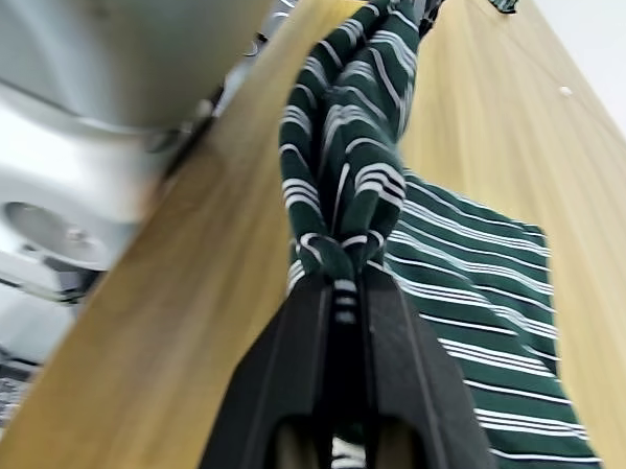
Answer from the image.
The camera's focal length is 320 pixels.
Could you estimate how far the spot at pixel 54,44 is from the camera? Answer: 11.9 centimeters
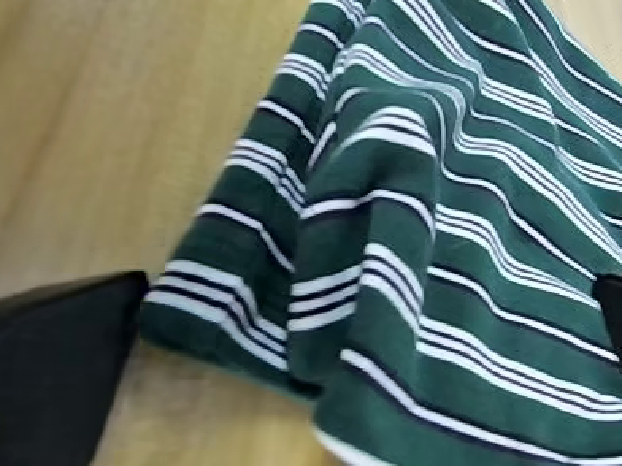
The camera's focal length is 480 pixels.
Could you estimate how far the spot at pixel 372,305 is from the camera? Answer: 10.3 centimeters
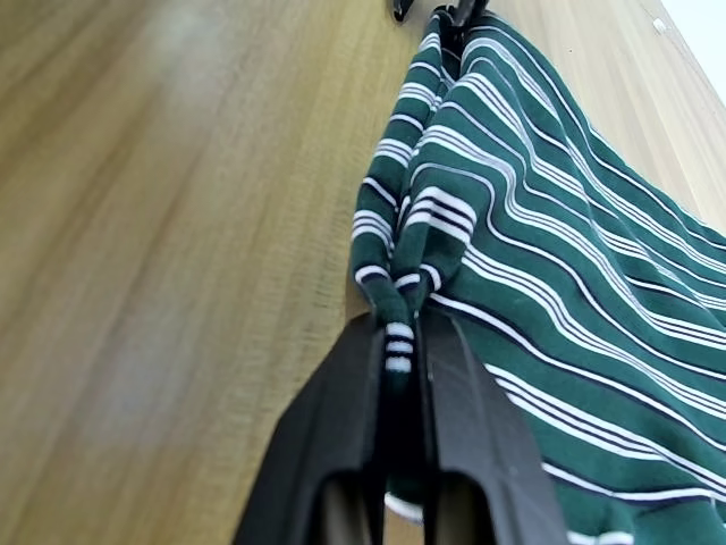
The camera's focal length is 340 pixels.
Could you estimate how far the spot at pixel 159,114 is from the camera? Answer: 10.6 centimeters
